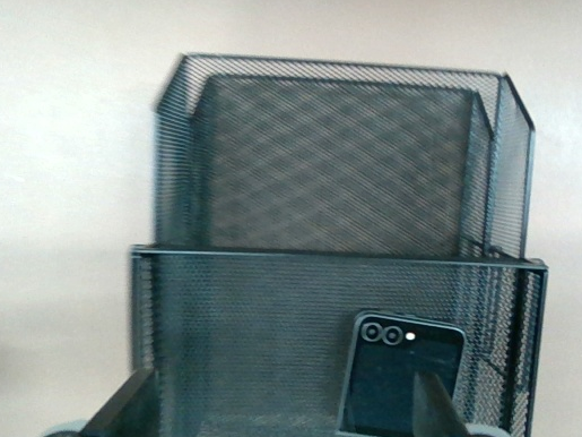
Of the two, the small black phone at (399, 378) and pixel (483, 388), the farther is pixel (483, 388).
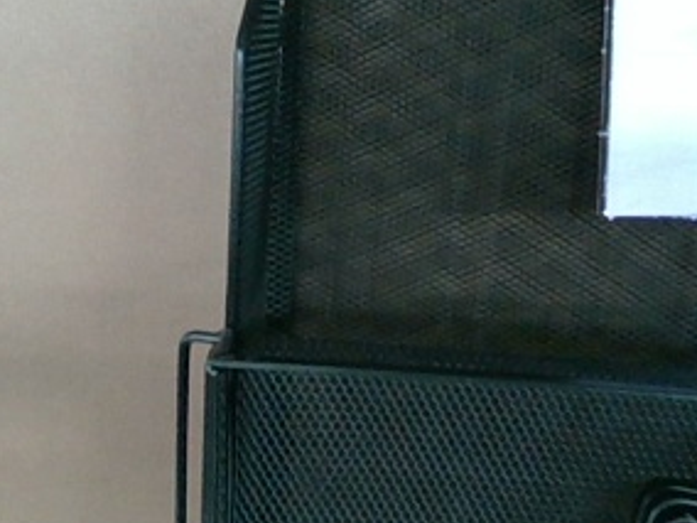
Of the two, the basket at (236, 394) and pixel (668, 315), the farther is pixel (668, 315).
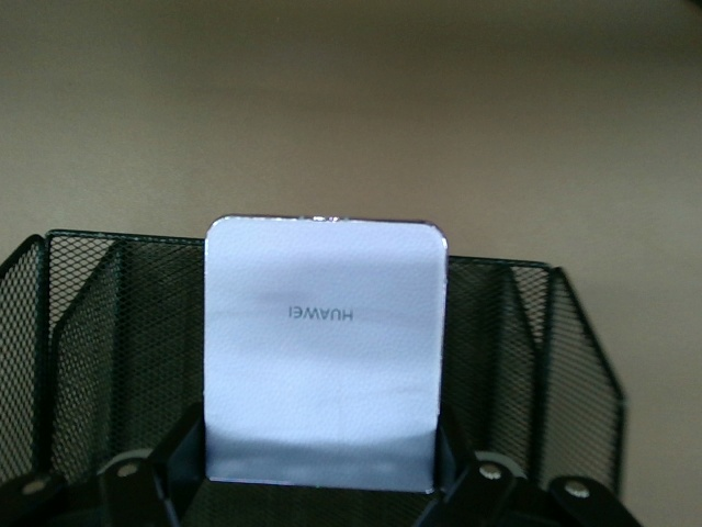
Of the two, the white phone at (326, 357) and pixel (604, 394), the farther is pixel (604, 394).
